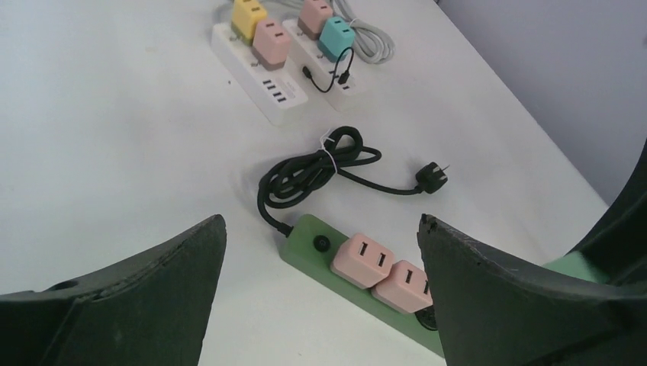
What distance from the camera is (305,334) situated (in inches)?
11.58

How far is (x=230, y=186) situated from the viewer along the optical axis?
343mm

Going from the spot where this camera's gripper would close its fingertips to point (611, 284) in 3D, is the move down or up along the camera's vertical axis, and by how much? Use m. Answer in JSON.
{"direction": "down", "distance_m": 0.039}

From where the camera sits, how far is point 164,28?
426mm

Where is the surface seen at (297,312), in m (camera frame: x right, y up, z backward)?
(-0.026, -0.118, -0.302)

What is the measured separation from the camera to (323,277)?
312 millimetres

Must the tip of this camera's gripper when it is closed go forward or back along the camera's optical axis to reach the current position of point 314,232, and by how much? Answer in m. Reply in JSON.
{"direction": "forward", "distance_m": 0.168}

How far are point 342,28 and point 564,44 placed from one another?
1.591ft

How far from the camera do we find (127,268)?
0.288ft

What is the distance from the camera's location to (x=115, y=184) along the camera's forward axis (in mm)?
302

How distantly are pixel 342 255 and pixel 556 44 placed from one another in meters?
0.663

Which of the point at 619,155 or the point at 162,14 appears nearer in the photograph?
the point at 162,14

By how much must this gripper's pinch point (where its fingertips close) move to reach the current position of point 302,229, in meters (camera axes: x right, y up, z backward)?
(-0.020, -0.026, -0.165)

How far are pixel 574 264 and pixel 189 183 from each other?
1.050 feet

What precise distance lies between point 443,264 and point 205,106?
1.133 feet

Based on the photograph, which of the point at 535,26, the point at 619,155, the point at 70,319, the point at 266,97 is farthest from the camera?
the point at 535,26

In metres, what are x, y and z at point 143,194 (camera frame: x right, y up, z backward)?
(-0.171, -0.009, -0.307)

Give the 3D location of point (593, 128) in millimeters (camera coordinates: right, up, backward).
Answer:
(514, 107, -621)

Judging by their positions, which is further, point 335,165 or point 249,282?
point 335,165

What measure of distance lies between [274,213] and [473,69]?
0.558 metres

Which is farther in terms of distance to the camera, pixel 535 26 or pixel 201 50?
pixel 535 26

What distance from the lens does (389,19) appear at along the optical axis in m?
0.657

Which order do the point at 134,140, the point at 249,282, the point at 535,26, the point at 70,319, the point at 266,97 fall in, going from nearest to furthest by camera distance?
1. the point at 70,319
2. the point at 249,282
3. the point at 134,140
4. the point at 266,97
5. the point at 535,26

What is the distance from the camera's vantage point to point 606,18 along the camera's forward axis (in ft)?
1.878

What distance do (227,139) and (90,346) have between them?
12.78 inches

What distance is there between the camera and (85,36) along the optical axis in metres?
0.375

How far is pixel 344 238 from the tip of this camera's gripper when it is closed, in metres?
0.181
